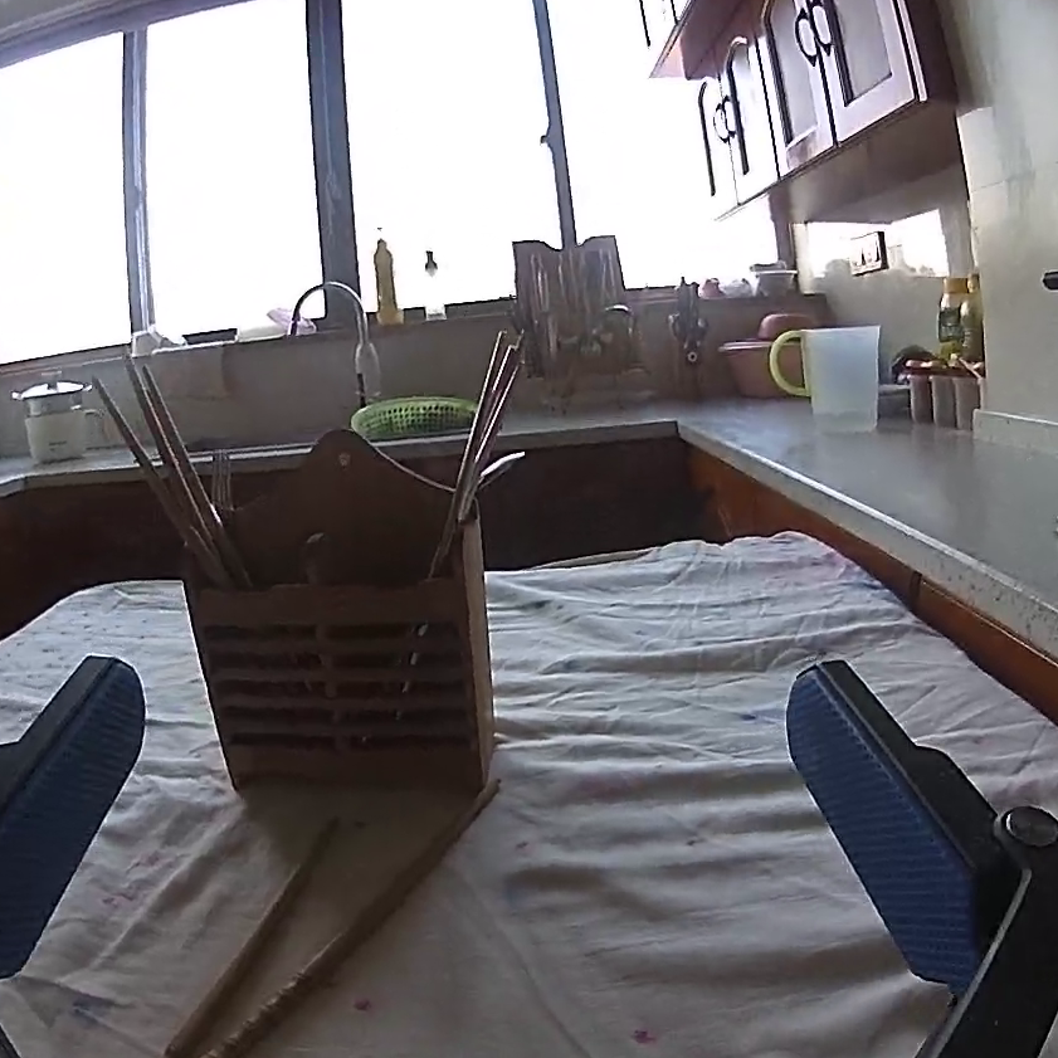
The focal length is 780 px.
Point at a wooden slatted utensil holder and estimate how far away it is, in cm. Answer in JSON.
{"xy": [335, 672], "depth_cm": 37.1}
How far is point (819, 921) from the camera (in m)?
0.229
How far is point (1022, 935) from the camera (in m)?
0.044
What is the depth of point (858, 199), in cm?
161.1
